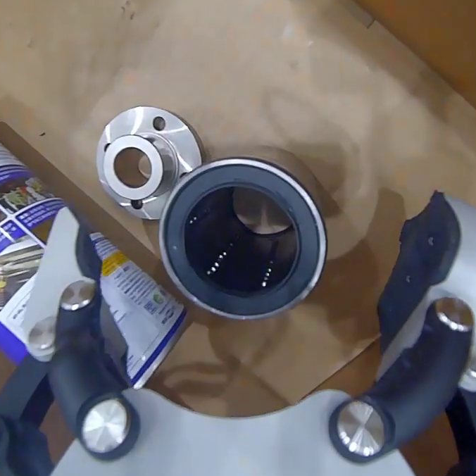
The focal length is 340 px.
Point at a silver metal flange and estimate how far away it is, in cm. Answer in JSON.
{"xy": [146, 147], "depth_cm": 15.0}
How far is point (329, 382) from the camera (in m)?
0.175
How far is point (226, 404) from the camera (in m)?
0.194
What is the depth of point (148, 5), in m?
0.159
